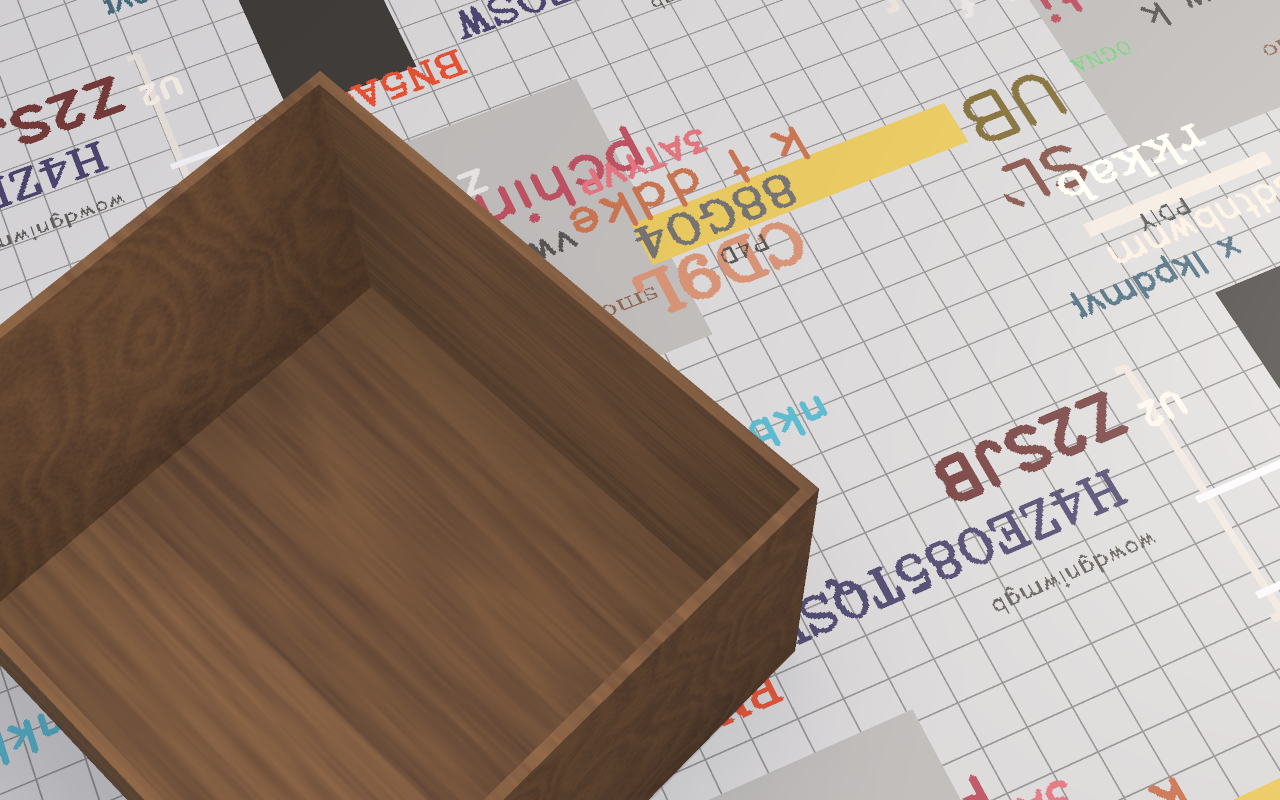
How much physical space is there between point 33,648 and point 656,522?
136 millimetres

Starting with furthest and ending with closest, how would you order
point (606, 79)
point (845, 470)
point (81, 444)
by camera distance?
1. point (606, 79)
2. point (845, 470)
3. point (81, 444)

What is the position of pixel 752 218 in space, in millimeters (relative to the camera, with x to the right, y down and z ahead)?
(27, -43, 493)

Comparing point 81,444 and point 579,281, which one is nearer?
point 81,444

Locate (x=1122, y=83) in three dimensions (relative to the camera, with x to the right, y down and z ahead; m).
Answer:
(0.119, -0.078, 0.509)

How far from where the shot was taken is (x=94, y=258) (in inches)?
15.48

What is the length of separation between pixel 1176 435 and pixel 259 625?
0.683 ft

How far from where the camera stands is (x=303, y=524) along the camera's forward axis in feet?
1.489

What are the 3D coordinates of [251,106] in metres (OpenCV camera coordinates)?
(-0.096, -0.073, 0.510)

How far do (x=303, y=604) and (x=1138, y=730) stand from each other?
0.180 metres

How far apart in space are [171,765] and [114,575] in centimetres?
4.6

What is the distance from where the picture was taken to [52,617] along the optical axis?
1.459ft

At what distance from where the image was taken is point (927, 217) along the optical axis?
49.2 centimetres

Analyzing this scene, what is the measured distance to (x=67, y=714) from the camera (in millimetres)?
351

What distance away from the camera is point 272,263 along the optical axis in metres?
0.442

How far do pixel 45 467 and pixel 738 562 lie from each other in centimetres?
15.5

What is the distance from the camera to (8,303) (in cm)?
48.5

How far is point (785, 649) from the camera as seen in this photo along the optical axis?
1.423 feet

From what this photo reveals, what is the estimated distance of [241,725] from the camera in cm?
43.3

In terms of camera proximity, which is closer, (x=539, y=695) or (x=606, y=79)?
(x=539, y=695)

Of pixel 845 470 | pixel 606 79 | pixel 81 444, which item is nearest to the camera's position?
pixel 81 444

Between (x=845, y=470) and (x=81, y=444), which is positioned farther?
(x=845, y=470)

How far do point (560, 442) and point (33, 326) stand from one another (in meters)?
0.119
